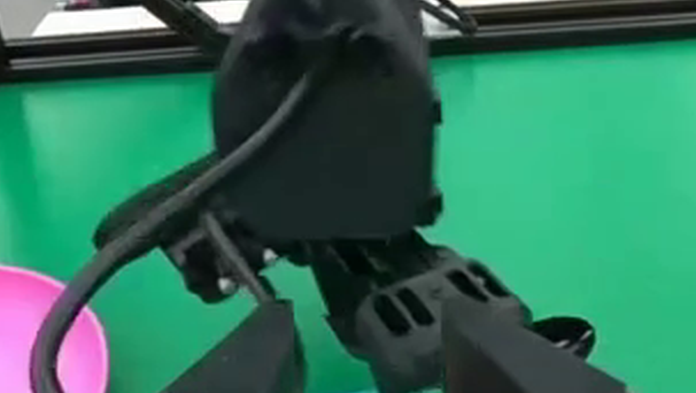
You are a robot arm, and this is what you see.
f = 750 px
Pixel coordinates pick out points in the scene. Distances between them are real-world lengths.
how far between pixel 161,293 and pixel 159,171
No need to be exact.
Roughly 5 inches
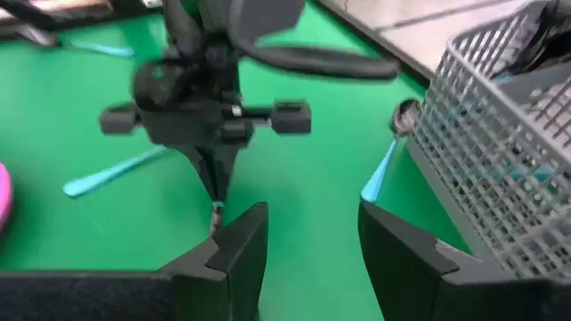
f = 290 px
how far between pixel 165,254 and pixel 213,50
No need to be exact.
Roughly 7 inches
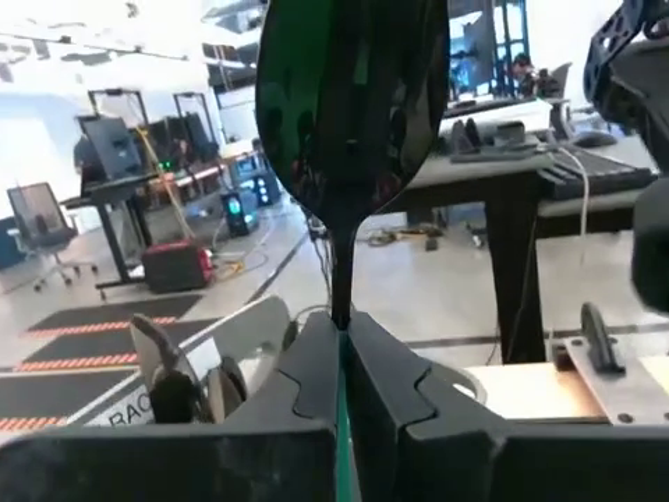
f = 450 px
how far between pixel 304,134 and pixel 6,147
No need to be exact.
Roughly 230 inches
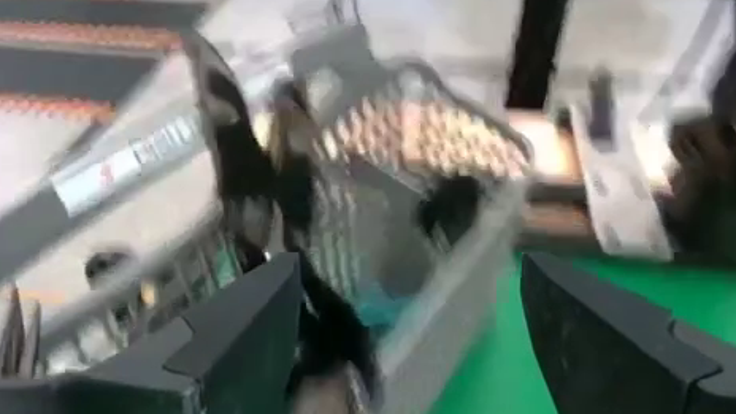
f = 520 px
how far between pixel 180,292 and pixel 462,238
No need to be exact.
Roughly 5 inches
